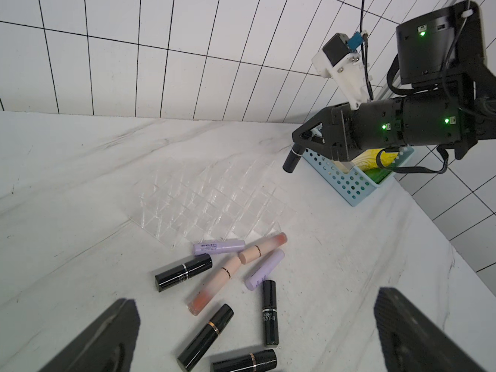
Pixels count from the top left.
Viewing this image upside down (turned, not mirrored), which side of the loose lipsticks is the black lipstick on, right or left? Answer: left
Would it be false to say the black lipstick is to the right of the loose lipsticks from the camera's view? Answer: no
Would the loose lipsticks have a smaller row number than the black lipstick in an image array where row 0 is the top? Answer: no
